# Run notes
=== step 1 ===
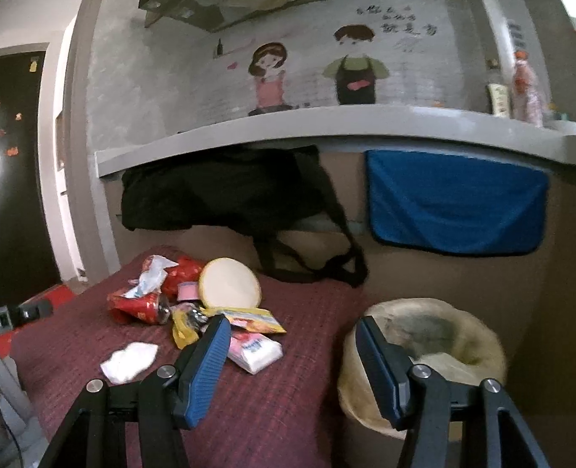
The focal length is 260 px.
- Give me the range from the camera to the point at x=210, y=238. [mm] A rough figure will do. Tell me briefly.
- That's 634 mm.
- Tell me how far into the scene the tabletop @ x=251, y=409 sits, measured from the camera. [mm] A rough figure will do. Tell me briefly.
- I'd estimate 234 mm.
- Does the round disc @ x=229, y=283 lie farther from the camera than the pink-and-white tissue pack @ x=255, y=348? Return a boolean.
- True
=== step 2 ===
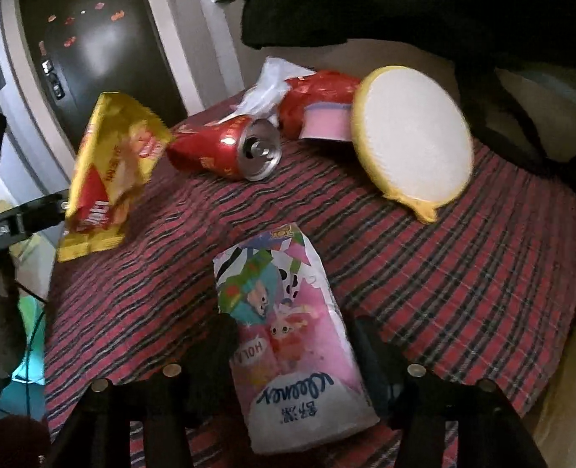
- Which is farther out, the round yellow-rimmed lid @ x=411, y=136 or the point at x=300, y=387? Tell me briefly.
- The round yellow-rimmed lid @ x=411, y=136, by depth.
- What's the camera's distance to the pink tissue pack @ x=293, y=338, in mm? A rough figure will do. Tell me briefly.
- 99 mm or so.
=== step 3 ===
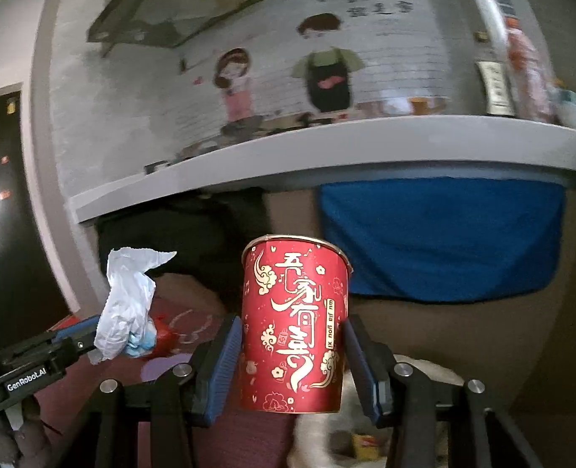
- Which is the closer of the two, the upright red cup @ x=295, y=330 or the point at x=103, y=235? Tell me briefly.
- I'd say the upright red cup @ x=295, y=330.
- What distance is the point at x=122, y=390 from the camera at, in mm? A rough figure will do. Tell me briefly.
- It's roughly 62 mm from the lens.
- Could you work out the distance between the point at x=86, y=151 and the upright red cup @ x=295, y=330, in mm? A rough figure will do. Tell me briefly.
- ~1124 mm
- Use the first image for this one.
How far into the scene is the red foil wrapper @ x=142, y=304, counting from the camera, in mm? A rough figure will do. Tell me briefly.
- Close to 353 mm.
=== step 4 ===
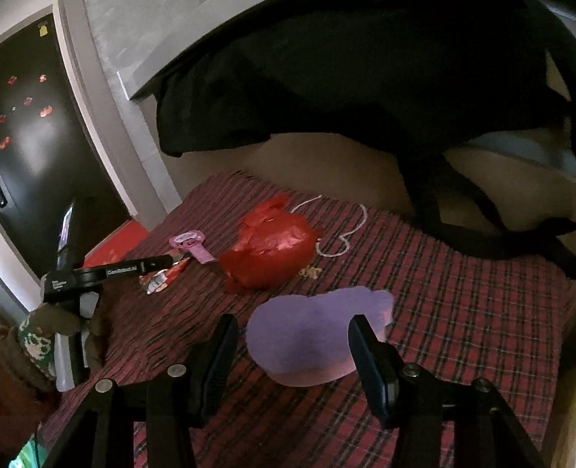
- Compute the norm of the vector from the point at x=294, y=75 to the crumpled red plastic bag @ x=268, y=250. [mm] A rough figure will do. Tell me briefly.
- Around 188 mm.
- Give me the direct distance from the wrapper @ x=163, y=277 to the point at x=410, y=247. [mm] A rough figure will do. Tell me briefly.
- It comes to 299 mm.
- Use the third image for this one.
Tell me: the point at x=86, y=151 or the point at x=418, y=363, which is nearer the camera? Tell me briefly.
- The point at x=418, y=363 is in front.
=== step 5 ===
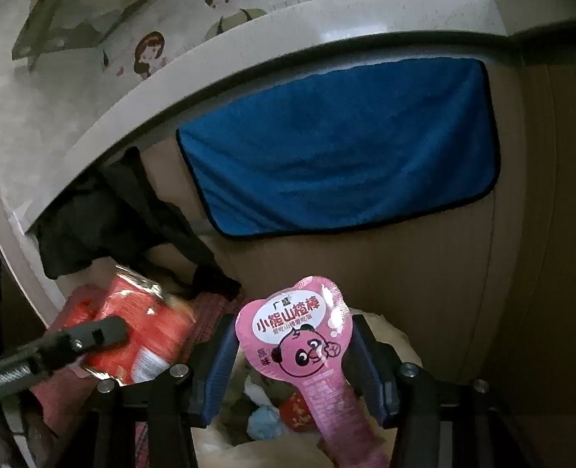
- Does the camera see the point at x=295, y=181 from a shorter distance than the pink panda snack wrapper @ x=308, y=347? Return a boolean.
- False
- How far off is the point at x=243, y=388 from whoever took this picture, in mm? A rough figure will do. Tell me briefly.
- I'd estimate 262 mm.
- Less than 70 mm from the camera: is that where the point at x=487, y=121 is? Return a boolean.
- False
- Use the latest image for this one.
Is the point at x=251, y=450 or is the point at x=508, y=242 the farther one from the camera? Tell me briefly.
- That's the point at x=508, y=242.
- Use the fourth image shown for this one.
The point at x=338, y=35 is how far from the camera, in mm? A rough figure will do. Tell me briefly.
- Its depth is about 189 mm.
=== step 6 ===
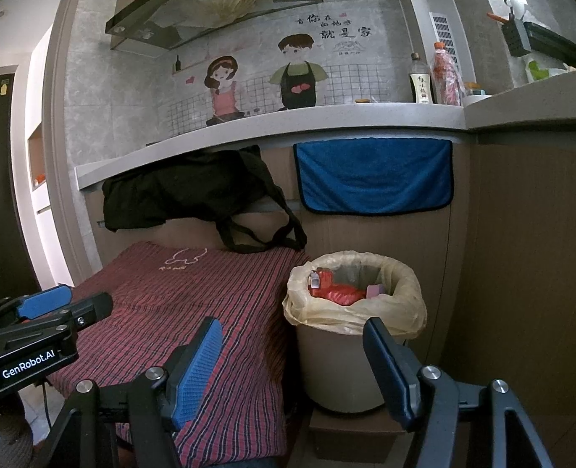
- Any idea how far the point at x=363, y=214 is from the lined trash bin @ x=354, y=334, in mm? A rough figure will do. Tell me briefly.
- approx 304 mm
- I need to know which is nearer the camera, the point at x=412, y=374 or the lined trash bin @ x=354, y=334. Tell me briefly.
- Pretty sure it's the point at x=412, y=374.
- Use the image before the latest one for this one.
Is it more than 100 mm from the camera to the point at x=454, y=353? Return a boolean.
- True
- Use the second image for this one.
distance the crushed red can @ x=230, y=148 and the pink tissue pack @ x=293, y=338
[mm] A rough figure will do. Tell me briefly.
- Looks like 146 mm.
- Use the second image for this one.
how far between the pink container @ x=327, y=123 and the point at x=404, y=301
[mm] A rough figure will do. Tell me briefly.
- Around 134 mm, point to point.
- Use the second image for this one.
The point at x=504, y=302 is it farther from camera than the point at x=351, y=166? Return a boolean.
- False
